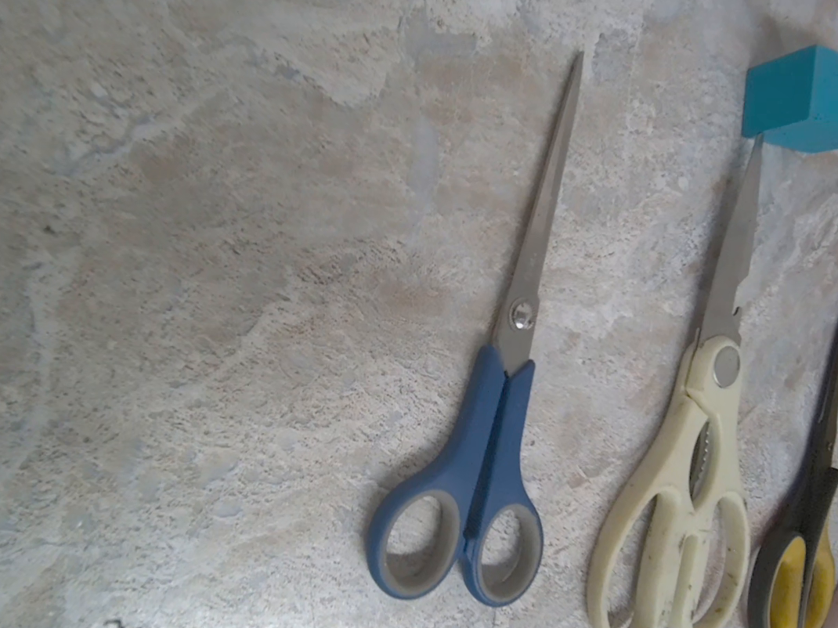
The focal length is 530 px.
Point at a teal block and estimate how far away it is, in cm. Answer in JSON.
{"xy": [815, 95], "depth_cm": 18.8}
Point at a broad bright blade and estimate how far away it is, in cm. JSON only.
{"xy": [721, 318], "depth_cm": 20.7}
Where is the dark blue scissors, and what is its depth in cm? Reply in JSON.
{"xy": [475, 487], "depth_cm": 17.2}
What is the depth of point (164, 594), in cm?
13.9
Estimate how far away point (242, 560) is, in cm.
14.7
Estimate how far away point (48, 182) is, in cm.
11.8
